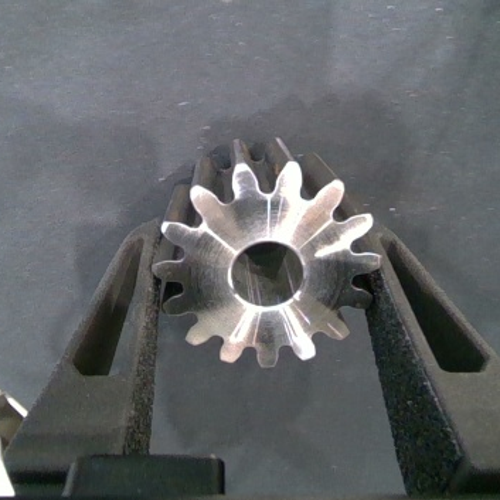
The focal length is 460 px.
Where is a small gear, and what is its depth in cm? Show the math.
Position in the image: (275, 225)
Endpoints: (201, 217), (341, 315)
Size in pixels = √((341 - 201)² + (315 - 217)²) = 171 px
True size ≈ 3.7 cm
Depth = focal length × true size / size in pixels = 460 × 3.7 / 171 = 10.0 cm
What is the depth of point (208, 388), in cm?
16.8
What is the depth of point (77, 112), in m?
0.129
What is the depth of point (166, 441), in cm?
17.9
